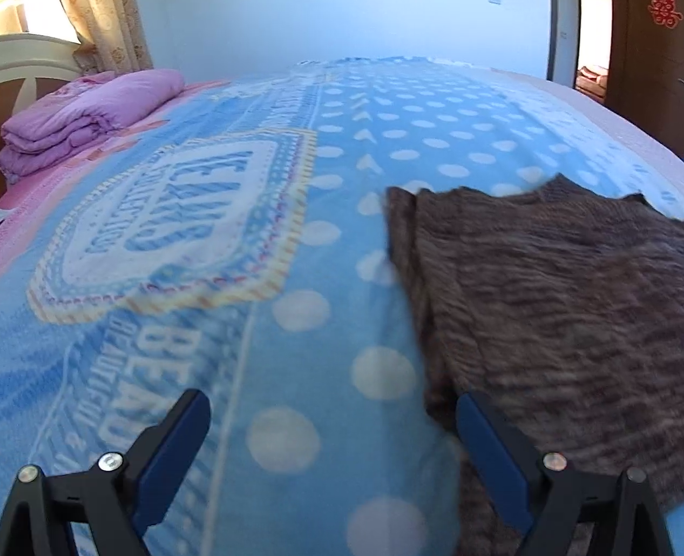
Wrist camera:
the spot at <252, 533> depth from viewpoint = 9.4 cm
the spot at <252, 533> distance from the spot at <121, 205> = 34.8 cm
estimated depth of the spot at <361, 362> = 15.2 cm
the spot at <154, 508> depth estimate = 5.7 cm
